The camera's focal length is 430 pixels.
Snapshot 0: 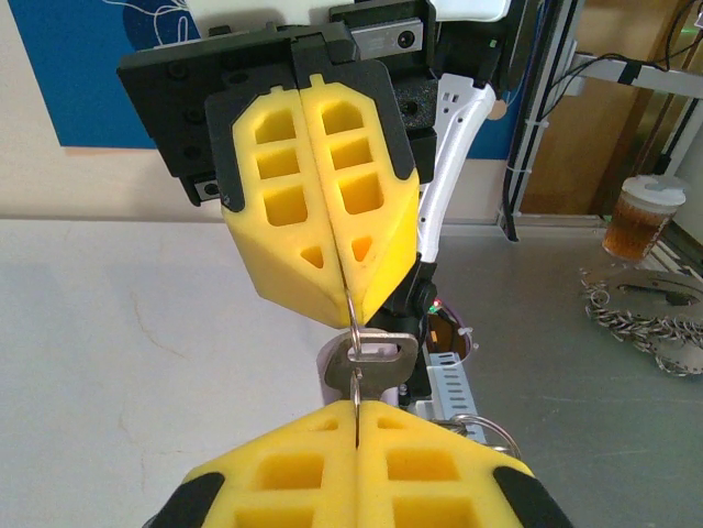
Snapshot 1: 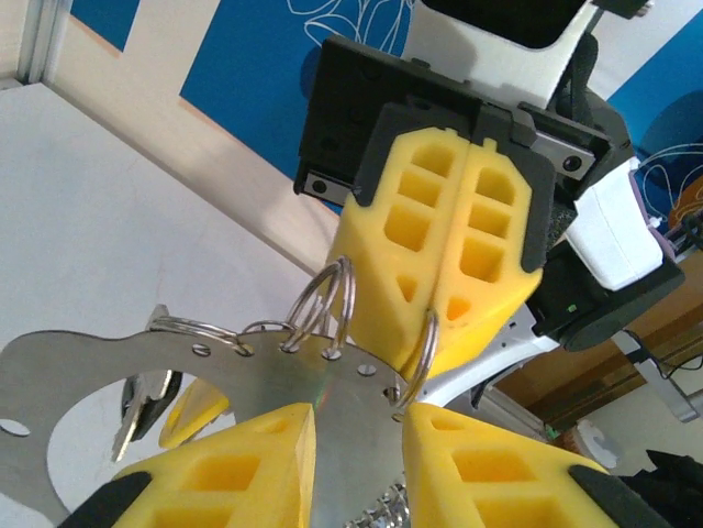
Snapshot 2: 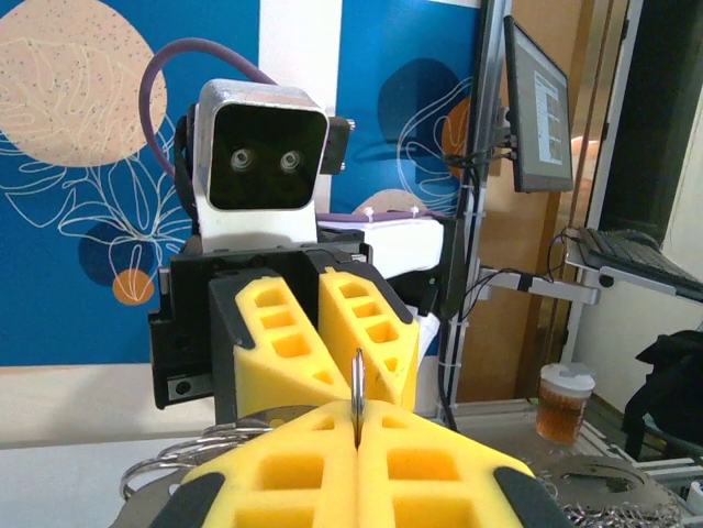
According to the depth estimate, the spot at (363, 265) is 17.9 cm from the camera.
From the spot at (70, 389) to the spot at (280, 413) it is 75.8 cm.
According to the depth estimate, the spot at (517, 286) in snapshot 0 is 67.9 cm from the camera.
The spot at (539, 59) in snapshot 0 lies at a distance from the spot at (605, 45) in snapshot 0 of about 27.3 cm.
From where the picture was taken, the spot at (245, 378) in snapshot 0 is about 51.4 cm away.
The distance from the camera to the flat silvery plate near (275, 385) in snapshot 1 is 10.1 cm.
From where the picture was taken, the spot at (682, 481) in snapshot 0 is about 43.8 cm away.
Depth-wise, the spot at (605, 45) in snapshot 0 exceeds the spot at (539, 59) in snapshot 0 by 16.0 cm.
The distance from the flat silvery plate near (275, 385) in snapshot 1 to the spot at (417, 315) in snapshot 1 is 3.7 cm.
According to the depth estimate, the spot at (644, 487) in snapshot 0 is 43.0 cm from the camera.
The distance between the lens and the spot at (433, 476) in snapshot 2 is 7.3 cm.
